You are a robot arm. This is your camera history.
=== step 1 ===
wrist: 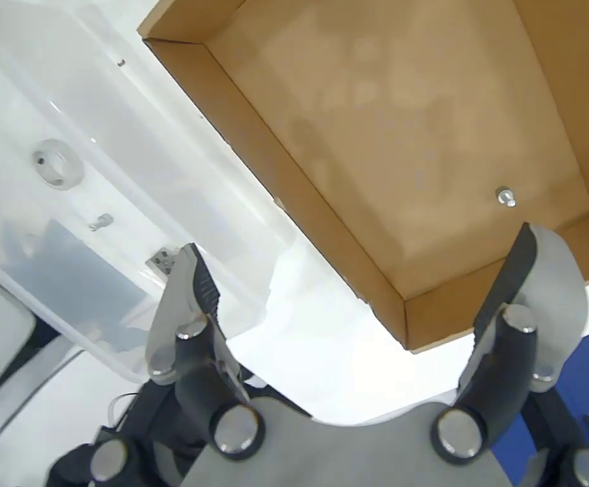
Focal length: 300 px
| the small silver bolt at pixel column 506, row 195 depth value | 9.0 inches |
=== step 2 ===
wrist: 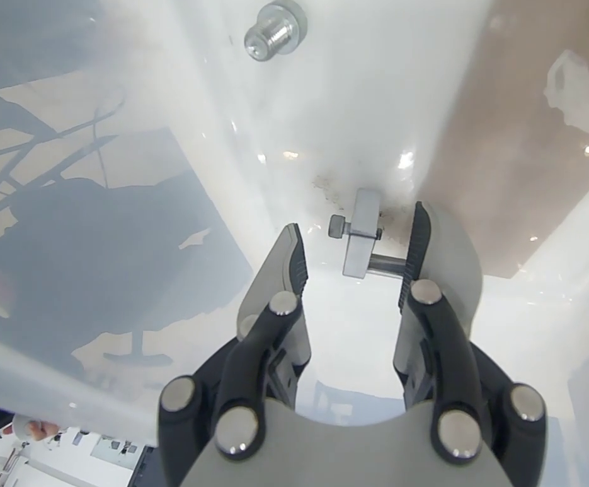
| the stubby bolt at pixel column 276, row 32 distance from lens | 3.0 inches |
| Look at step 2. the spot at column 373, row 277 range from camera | 7.0 inches |
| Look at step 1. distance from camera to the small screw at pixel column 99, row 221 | 13.6 inches |
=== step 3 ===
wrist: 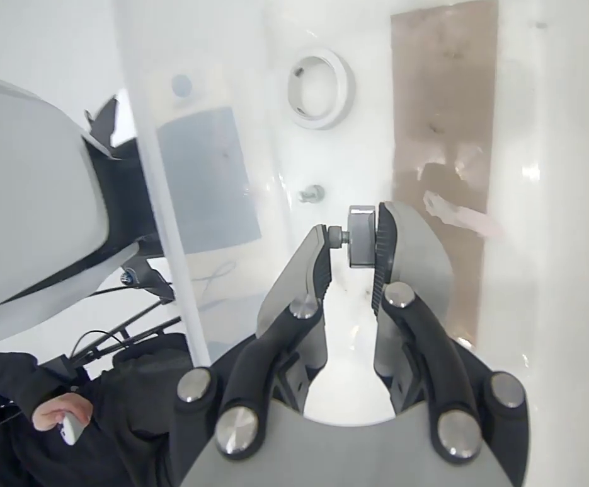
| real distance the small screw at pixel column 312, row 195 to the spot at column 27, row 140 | 9.1 inches |
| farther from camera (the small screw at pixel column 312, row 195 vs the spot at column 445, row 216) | the small screw at pixel column 312, row 195 |
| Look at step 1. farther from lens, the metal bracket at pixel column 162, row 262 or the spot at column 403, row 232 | the metal bracket at pixel column 162, row 262 |
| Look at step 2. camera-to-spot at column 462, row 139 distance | 3.8 inches |
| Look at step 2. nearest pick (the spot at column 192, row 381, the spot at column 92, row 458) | the spot at column 192, row 381 |
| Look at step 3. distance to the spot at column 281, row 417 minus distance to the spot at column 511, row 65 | -3.0 inches |
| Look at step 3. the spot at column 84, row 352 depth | 38.1 inches |
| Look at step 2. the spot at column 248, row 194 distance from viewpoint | 5.7 inches |
